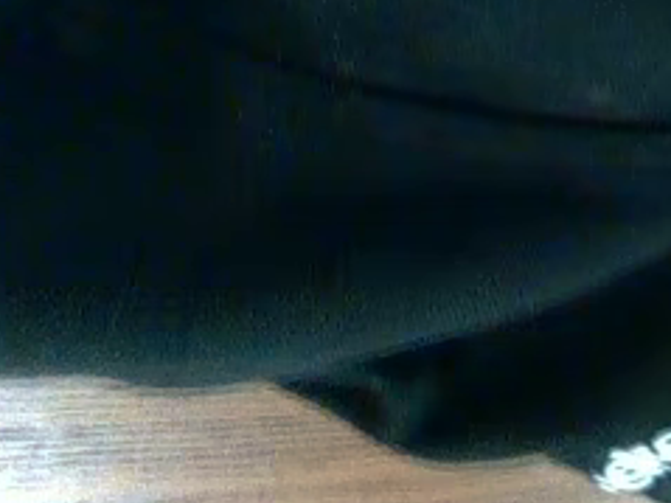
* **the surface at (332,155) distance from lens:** 15 cm.
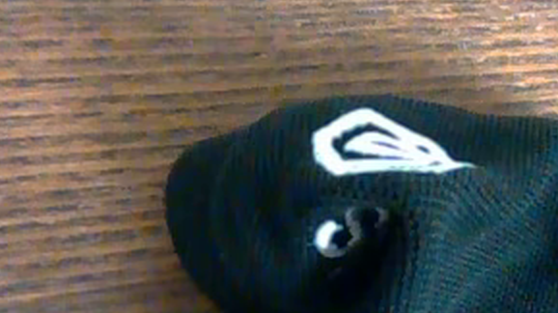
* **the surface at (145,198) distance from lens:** 10 cm.
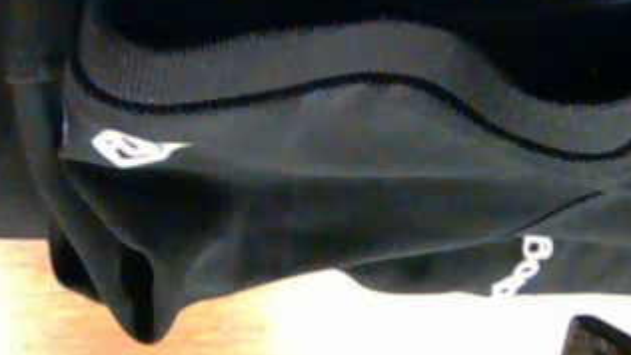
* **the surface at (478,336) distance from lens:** 28 cm.
